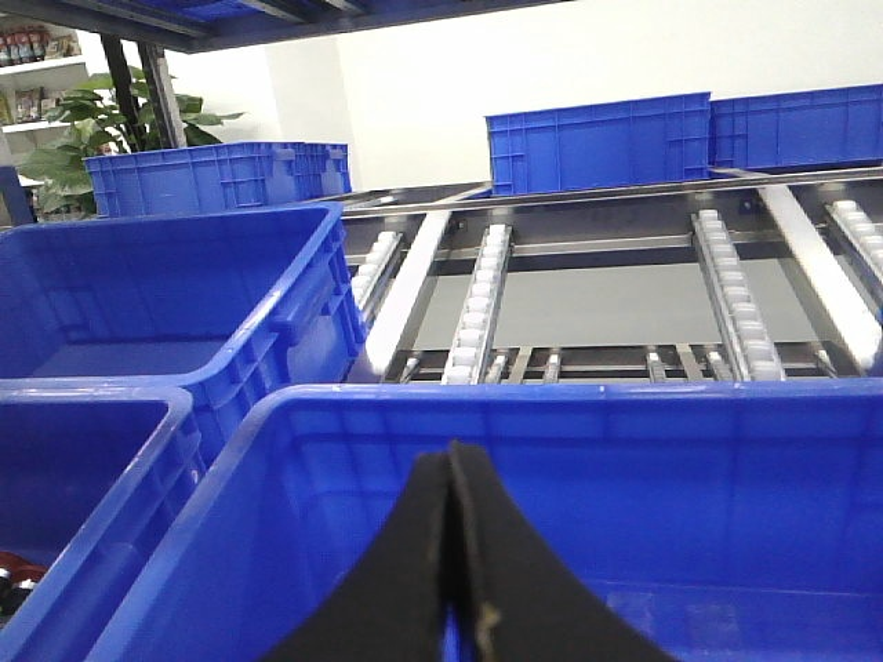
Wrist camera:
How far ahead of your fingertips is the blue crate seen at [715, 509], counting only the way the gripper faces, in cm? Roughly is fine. 23 centimetres
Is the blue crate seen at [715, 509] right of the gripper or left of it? Right
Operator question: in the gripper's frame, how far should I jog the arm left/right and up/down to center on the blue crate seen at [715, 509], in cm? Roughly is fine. 16 centimetres to the right, 17 centimetres down
